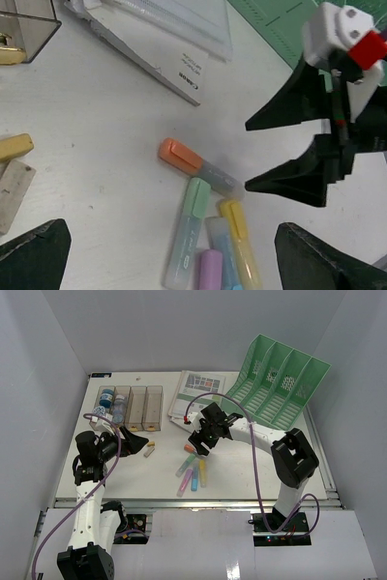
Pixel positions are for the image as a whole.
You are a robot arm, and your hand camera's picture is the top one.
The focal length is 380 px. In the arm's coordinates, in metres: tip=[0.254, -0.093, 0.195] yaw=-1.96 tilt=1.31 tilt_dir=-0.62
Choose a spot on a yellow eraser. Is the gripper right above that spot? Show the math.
Yellow eraser: pixel (6, 150)
Going straight down, the gripper lands at: (21, 270)
Offset right in the image ≈ -0.030 m
Offset up in the image ≈ 0.081 m
Image right, in the arm's axes = (cos(yaw), sin(yaw)) = (cos(-1.96), sin(-1.96)) = (-0.379, -0.925)
Image up, in the arm's axes = (-sin(yaw), cos(yaw)) = (0.925, -0.379)
Move = offset right * image right + offset up * image up = -0.030 * (-0.379, -0.925) + 0.081 * (0.925, -0.379) = (0.086, -0.003) m
Target = tip + move = (0.254, -0.093) + (0.086, -0.003) = (0.340, -0.096) m
Length of the move = sqrt(0.086^2 + (-0.003)^2) = 0.086 m
Lined up (within 0.02 m)? 0.086 >= 0.02, so no
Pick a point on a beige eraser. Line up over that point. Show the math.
Beige eraser: pixel (9, 196)
Going straight down, the gripper lands at: (21, 270)
Offset right in the image ≈ -0.020 m
Offset up in the image ≈ 0.050 m
Image right, in the arm's axes = (cos(yaw), sin(yaw)) = (cos(-1.96), sin(-1.96)) = (-0.379, -0.925)
Image up, in the arm's axes = (-sin(yaw), cos(yaw)) = (0.925, -0.379)
Move = offset right * image right + offset up * image up = -0.020 * (-0.379, -0.925) + 0.050 * (0.925, -0.379) = (0.054, 0.000) m
Target = tip + move = (0.254, -0.093) + (0.054, 0.000) = (0.308, -0.093) m
Length of the move = sqrt(0.054^2 + 0.000^2) = 0.054 m
Already lined up (within 0.02 m)? 0.054 >= 0.02, so no
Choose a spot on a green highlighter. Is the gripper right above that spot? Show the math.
Green highlighter: pixel (187, 232)
Going straight down, the gripper lands at: (21, 270)
Offset right in the image ≈ 0.148 m
Offset up in the image ≈ 0.049 m
Image right, in the arm's axes = (cos(yaw), sin(yaw)) = (cos(-1.96), sin(-1.96)) = (-0.379, -0.925)
Image up, in the arm's axes = (-sin(yaw), cos(yaw)) = (0.925, -0.379)
Move = offset right * image right + offset up * image up = 0.148 * (-0.379, -0.925) + 0.049 * (0.925, -0.379) = (-0.011, -0.155) m
Target = tip + move = (0.254, -0.093) + (-0.011, -0.155) = (0.243, -0.248) m
Length of the move = sqrt((-0.011)^2 + (-0.155)^2) = 0.155 m
Lined up (within 0.02 m)? 0.155 >= 0.02, so no
